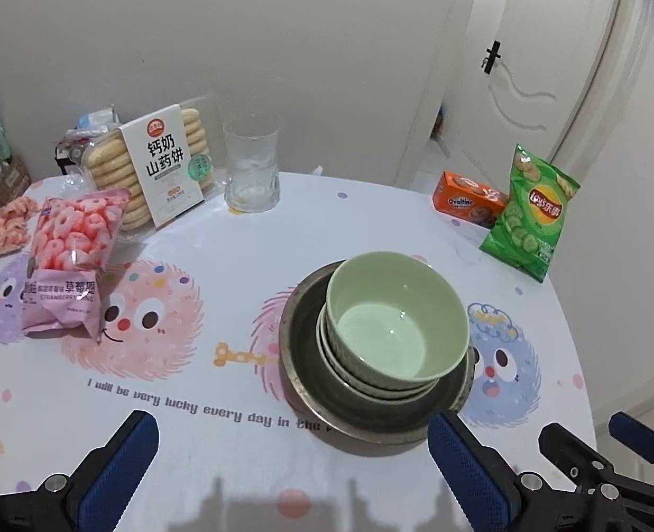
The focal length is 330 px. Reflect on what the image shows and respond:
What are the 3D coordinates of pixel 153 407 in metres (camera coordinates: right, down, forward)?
(-0.159, 0.126, 0.248)

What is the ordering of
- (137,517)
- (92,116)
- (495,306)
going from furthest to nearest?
(92,116), (495,306), (137,517)

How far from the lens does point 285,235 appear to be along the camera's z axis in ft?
1.370

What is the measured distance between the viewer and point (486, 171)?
1.628 m

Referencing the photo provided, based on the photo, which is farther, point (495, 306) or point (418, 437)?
point (495, 306)

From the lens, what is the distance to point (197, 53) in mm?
785

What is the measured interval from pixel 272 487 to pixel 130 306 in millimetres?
244

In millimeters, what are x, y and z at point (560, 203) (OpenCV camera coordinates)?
(370, -114, 413)

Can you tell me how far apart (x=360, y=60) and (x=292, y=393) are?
0.937 metres

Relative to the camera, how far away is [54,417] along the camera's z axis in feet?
0.695

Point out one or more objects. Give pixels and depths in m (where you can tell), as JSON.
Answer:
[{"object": "metal dish", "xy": [307, 371], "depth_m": 0.253}, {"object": "small box", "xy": [466, 204], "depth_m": 0.494}, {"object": "glass", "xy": [251, 170]}, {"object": "biscuit box", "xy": [163, 170], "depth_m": 0.365}, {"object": "chip bag", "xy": [532, 212], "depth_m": 0.422}]

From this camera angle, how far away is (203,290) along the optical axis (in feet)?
1.124

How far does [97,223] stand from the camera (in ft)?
0.894

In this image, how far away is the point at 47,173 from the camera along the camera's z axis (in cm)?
99.9

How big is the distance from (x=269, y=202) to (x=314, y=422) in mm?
295

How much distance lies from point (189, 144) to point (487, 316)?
0.453 meters

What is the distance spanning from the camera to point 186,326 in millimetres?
310

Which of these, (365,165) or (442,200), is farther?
(365,165)
